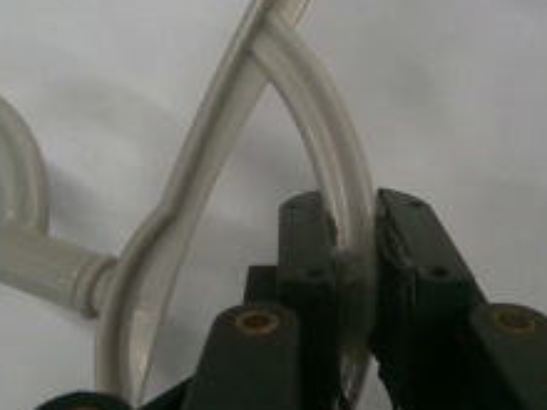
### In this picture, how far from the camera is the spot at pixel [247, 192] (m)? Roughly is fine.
Its depth is about 0.15 m.

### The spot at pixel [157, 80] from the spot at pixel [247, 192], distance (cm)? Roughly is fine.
~4 cm

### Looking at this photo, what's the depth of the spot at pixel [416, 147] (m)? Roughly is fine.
Looks like 0.14 m.

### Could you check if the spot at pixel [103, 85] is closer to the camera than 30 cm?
Yes.

